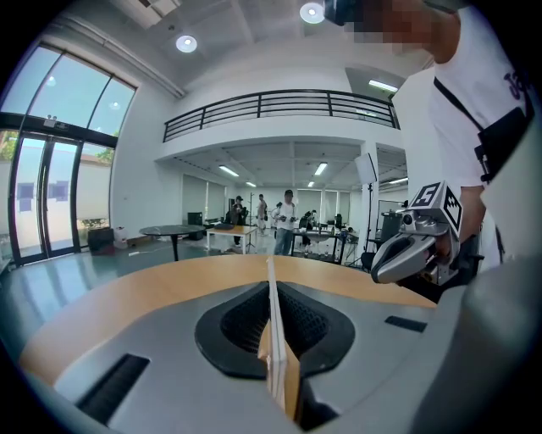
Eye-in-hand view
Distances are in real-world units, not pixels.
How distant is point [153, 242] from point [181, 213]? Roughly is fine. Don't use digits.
one hundred forty-one centimetres
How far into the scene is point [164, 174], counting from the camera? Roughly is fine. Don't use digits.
three hundred nine centimetres
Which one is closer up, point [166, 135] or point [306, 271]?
point [306, 271]
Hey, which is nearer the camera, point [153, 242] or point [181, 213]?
point [153, 242]
